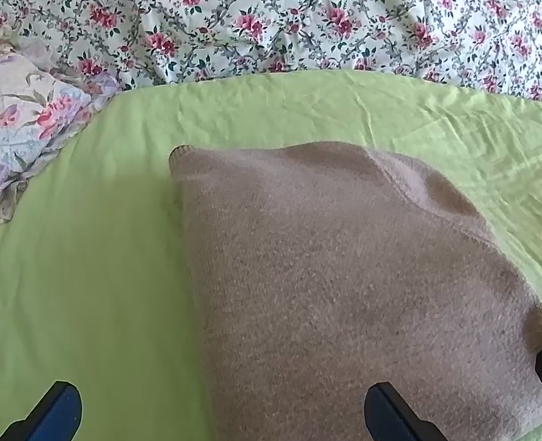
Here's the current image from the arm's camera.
<question>Depth to the surface at (302, 120), please. Tell me briefly.</question>
<answer>About 45.5 cm.</answer>
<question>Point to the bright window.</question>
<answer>I'd need a view that shows the bright window, and this one doesn't.</answer>
<question>Give a pixel on the taupe knitted garment, and its distance along the optical axis in cm.</question>
<answer>(340, 313), 19.1 cm</answer>
<question>How far are the surface at (302, 221) and the surface at (216, 256) from each other? Tell me briefly.</question>
<answer>Roughly 6.4 cm.</answer>
